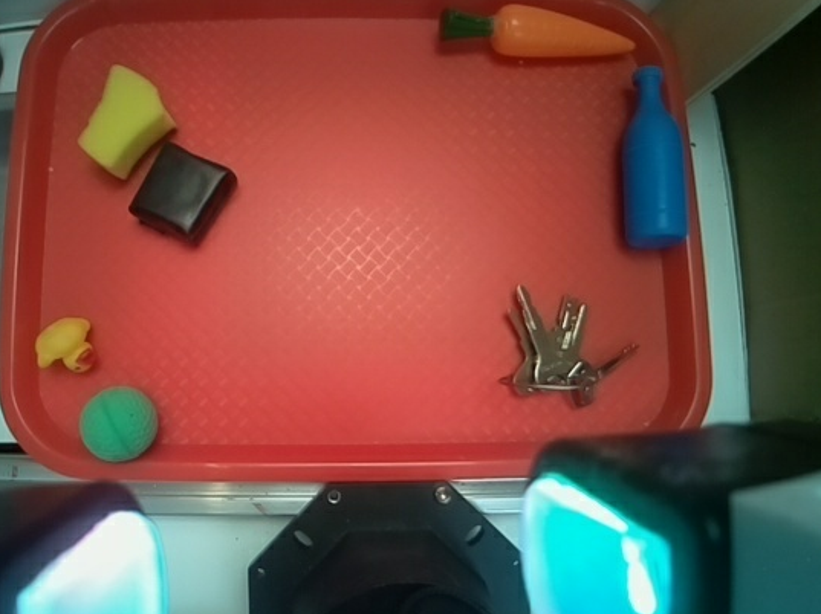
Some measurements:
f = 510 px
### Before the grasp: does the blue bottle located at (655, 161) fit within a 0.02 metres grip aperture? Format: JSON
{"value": false}

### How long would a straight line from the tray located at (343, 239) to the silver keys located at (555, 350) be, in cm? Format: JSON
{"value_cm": 14.1}

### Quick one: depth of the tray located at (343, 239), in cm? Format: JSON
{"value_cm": 29.8}

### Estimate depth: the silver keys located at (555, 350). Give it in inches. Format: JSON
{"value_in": 11.5}

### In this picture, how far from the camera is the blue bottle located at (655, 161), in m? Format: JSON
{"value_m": 0.278}

